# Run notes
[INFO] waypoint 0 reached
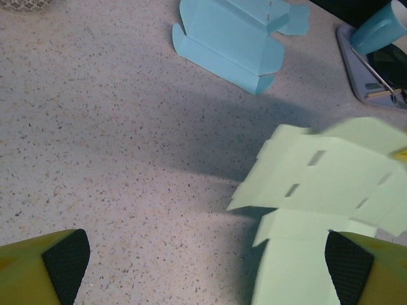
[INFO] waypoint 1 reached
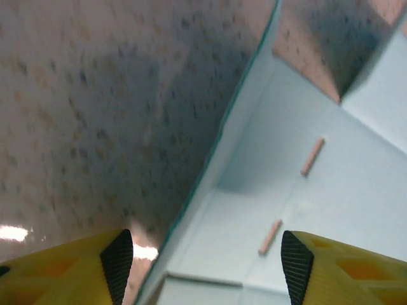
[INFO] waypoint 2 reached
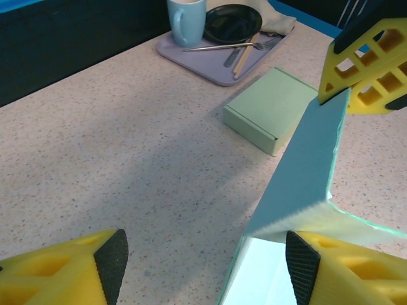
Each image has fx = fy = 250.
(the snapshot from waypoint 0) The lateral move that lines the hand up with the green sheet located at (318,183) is 13 cm to the right.
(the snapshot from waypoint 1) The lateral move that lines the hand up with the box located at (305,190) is 5 cm to the right.
